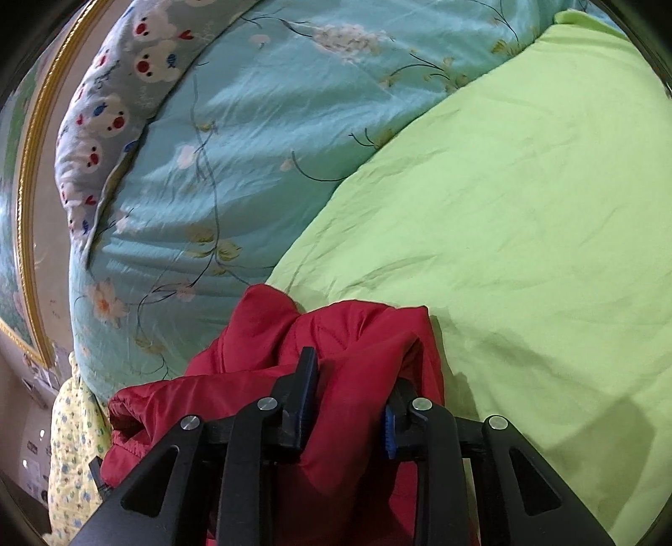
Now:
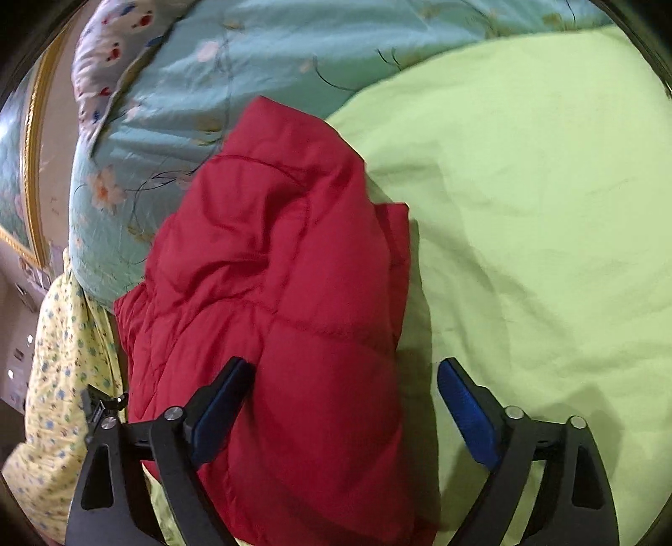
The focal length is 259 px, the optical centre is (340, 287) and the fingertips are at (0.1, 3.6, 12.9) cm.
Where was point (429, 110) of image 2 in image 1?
[417, 190]
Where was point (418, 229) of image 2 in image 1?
[439, 324]
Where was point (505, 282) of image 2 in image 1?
[527, 354]
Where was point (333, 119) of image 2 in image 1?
[323, 215]
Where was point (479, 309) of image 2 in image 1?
[511, 385]
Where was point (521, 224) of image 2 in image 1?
[530, 294]
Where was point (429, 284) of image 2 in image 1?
[460, 373]
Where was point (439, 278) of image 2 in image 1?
[468, 366]
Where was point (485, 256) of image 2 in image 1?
[504, 335]
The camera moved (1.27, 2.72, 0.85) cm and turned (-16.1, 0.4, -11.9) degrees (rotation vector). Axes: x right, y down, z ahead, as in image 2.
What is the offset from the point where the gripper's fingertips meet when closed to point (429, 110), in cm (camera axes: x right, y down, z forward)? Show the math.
Same point in image 1: (417, 190)
Lens distortion: too large to triangulate
Depth ≈ 17.9 cm
Right of the camera ≈ 7.8 cm
Down from the camera ≈ -15.6 cm
Offset = (right, down, depth) - fingertips = (7.8, -15.6, 17.9) - (0.1, 3.6, 12.9) = (7.7, -19.2, 5.0) cm
If I closed now, would that point be between the fingertips? no
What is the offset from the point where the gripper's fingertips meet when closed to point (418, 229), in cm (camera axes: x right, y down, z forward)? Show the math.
Same point in image 1: (439, 324)
Lens distortion: too large to triangulate
Depth ≈ 15.6 cm
Right of the camera ≈ 5.0 cm
Down from the camera ≈ -3.7 cm
Offset = (right, down, depth) - fingertips = (5.0, -3.7, 15.6) - (0.1, 3.6, 12.9) = (4.9, -7.3, 2.7) cm
If I closed now, would that point be between the fingertips? no
